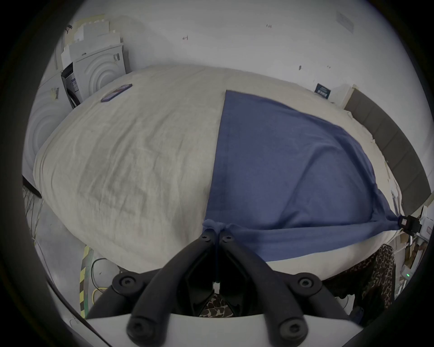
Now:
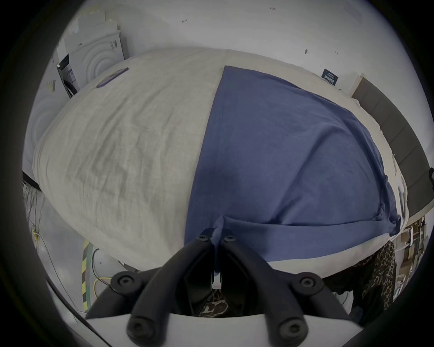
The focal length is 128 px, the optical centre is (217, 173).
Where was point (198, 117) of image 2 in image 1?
[207, 145]
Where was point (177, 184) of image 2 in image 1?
[194, 205]
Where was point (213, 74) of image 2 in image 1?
[216, 99]
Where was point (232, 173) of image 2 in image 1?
[239, 196]
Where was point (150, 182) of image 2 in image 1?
[169, 204]
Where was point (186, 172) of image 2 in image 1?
[201, 196]
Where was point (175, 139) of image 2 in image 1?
[189, 166]
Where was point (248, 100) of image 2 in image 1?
[249, 127]
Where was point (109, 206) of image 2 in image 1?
[130, 225]
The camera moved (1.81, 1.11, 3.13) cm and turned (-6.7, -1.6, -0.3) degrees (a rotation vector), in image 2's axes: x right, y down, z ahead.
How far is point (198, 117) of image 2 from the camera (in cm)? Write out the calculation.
Same point in image 1: (207, 145)
Lens distortion: too large to triangulate
Estimated depth ~ 18.5 cm
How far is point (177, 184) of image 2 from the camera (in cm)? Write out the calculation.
Same point in image 1: (194, 205)
Lens distortion: small
Without the rotation = (194, 205) rotated by (6.7, 1.6, 0.3) degrees = (198, 189)
Disparity in x = 198 - 177 = 21 px
Pixels from centre = 198 - 217 = -19 px
Depth = (focal length * move right - pixels from centre * move ahead) / disparity = (128 * 1.81 - (-19) * 3.13) / 21 = (231.68 - (-59.47)) / 21 = 291.15 / 21 = 13.9 cm
